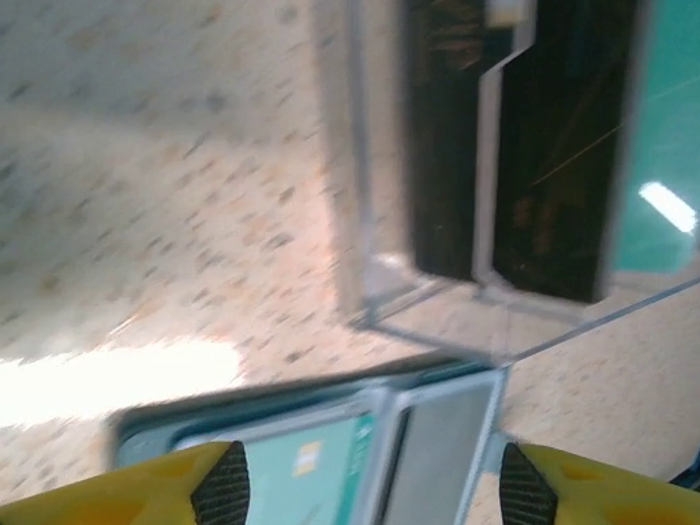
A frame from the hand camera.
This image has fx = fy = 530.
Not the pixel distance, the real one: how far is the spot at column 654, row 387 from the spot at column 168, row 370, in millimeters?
Roughly 367 mm.
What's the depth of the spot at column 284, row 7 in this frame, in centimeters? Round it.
Roughly 12 cm.
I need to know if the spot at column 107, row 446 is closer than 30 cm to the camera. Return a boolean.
True
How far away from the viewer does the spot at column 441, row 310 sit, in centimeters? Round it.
Roughly 19 cm.
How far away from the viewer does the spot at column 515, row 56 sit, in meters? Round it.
Roughly 0.12 m.
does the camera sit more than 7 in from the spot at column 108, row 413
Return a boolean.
False
